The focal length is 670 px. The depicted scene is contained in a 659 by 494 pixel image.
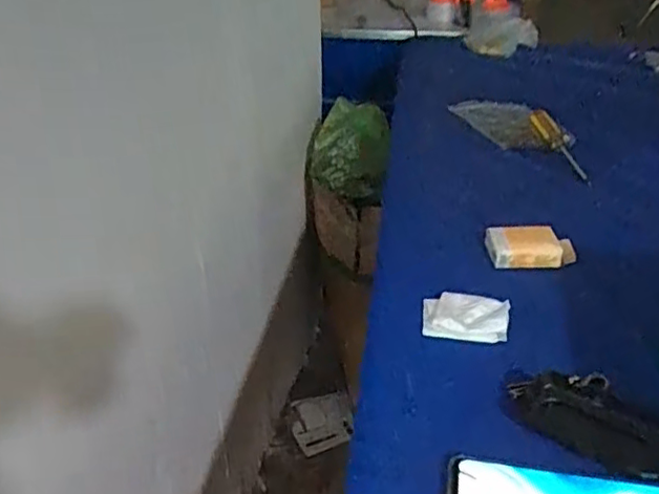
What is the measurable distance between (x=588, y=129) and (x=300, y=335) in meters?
0.80

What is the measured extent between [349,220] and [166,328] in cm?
57.6

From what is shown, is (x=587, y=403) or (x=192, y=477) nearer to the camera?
(x=587, y=403)

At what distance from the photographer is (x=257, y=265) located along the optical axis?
1033mm

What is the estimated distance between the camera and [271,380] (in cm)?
166.9

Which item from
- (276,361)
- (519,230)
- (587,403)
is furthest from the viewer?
(276,361)

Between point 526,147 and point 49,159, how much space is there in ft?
2.33

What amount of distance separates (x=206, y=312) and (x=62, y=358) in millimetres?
216

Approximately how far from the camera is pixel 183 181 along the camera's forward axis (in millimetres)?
691

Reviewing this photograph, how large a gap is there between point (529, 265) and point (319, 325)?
35.02 inches

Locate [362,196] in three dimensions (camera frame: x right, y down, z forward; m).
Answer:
(0.064, -0.097, 1.282)

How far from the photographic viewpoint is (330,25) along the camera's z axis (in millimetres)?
1812

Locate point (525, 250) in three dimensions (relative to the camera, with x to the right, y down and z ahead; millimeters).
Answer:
(219, 4, 746)

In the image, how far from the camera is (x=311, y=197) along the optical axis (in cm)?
138.1

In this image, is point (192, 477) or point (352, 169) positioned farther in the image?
point (352, 169)

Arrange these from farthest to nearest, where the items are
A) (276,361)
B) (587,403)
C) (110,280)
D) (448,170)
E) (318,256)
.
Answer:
1. (276,361)
2. (318,256)
3. (448,170)
4. (110,280)
5. (587,403)

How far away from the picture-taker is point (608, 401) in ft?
1.81

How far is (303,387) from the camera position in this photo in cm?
165.2

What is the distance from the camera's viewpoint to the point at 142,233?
2.216 feet

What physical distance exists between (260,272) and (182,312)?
0.23m

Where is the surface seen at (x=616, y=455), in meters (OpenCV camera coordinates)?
(0.220, 0.160, 0.510)

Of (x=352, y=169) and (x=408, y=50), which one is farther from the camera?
(x=408, y=50)

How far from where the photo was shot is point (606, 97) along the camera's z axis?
1.24 m
